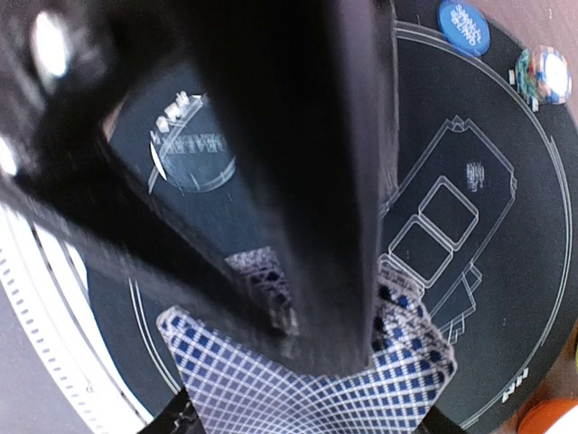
The z-distance from the camera to the point at (x=163, y=395) is 22.2 cm.
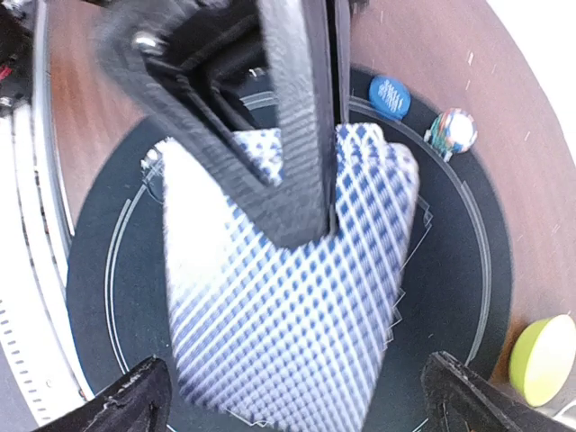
The z-distance from the camera to the point at (x=334, y=305) is 7.7 cm.
